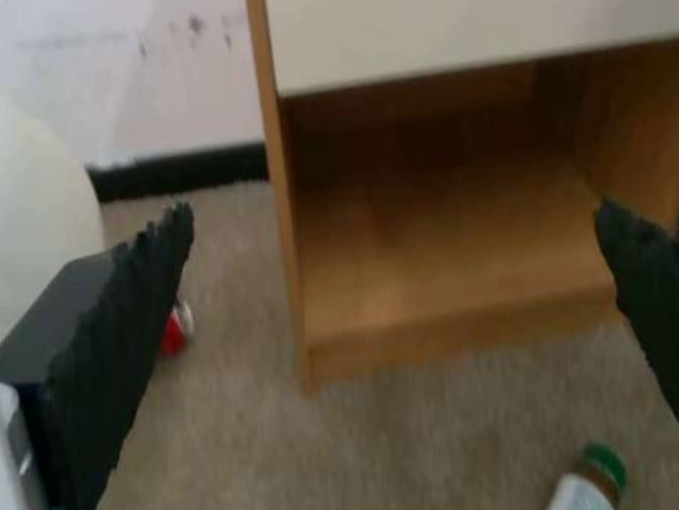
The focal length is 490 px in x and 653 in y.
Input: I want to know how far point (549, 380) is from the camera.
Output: 540 mm
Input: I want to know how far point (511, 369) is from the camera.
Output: 553 mm
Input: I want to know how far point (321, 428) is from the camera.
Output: 531 mm
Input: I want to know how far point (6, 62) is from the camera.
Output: 654 mm
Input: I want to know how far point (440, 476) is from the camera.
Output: 490 mm
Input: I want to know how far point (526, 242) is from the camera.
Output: 562 mm
